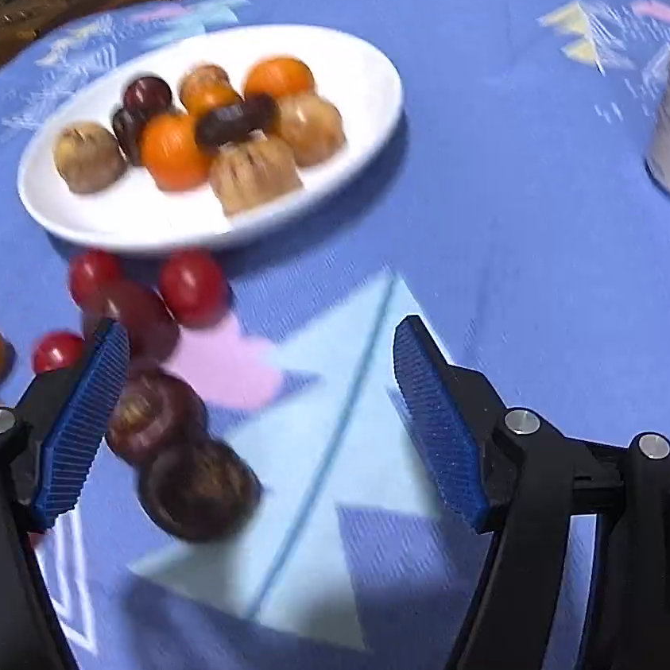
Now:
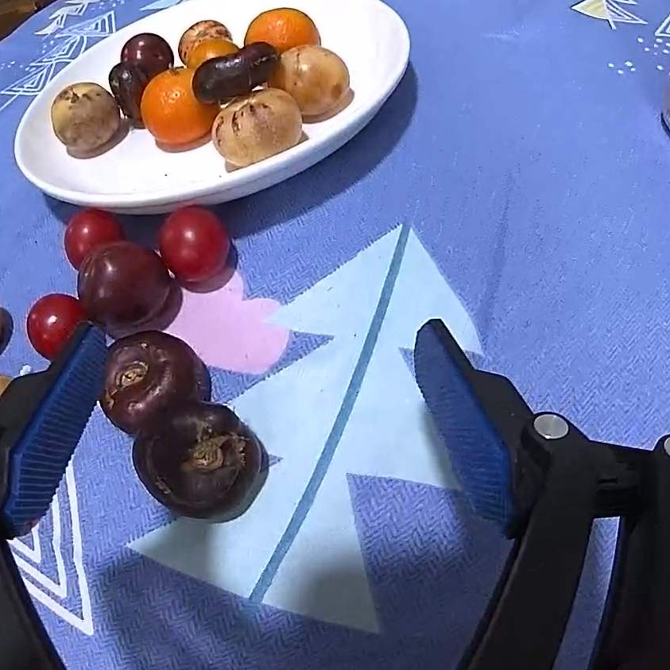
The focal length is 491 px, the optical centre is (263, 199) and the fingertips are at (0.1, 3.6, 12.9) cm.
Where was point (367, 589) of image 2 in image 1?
[355, 611]
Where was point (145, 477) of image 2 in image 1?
[147, 504]
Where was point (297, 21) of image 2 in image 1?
[294, 69]
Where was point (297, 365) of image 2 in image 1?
[290, 404]
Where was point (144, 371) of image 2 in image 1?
[145, 406]
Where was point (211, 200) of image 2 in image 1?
[210, 246]
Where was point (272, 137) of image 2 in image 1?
[269, 185]
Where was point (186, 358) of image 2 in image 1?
[185, 395]
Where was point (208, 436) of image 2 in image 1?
[206, 466]
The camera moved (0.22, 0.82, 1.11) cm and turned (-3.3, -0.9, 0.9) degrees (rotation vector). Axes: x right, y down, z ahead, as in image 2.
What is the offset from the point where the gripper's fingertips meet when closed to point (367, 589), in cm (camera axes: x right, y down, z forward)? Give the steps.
Match in image 1: (355, 611)
Lens distortion: too large to triangulate
Depth ≈ 11.0 cm
Right of the camera ≈ 3.1 cm
Down from the camera ≈ 11.7 cm
From the fingertips = (right, down, depth) − fingertips = (3.1, 11.7, 11.0) − (0.1, 3.6, 12.9) = (3.0, 8.1, -1.9) cm
Between the fingers? no
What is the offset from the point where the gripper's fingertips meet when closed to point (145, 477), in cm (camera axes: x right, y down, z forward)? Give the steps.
Match in image 1: (147, 504)
Lens distortion: too large to triangulate
Depth ≈ 13.3 cm
Right of the camera ≈ -3.7 cm
Down from the camera ≈ 8.7 cm
From the fingertips = (right, down, depth) − fingertips = (-3.7, 8.7, 13.3) − (0.1, 3.6, 12.9) = (-3.8, 5.1, 0.4) cm
Between the fingers? no
